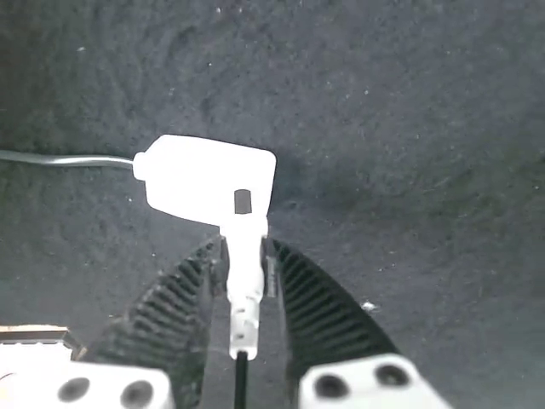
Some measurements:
sensor-to-surface at (147, 248) distance: 8 in.
the boxy white outlet socket at (208, 183) z-depth: 6 in.
sensor-to-slim white plastic two-prong plug at (245, 295) distance: 5 in.
closer one (the surface at (401, 72), the surface at (371, 292)): The surface at (401, 72).
the surface at (379, 106) distance to camera: 6 in.
